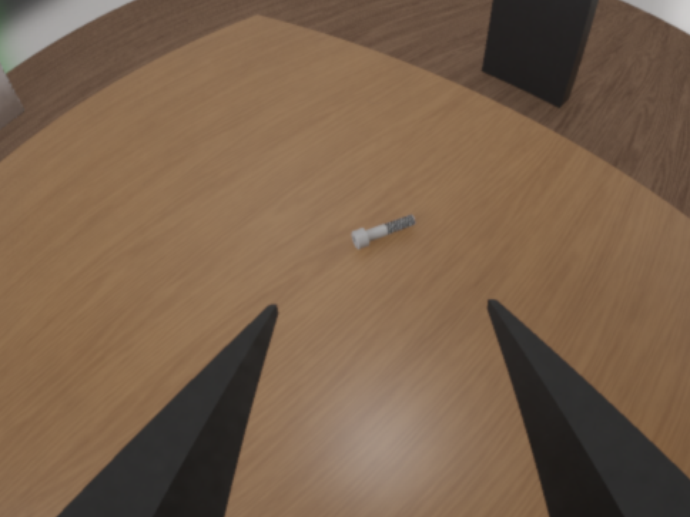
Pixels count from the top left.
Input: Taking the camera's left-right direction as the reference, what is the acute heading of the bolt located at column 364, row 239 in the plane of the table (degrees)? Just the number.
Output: 22
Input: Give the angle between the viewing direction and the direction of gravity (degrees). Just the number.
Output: 35
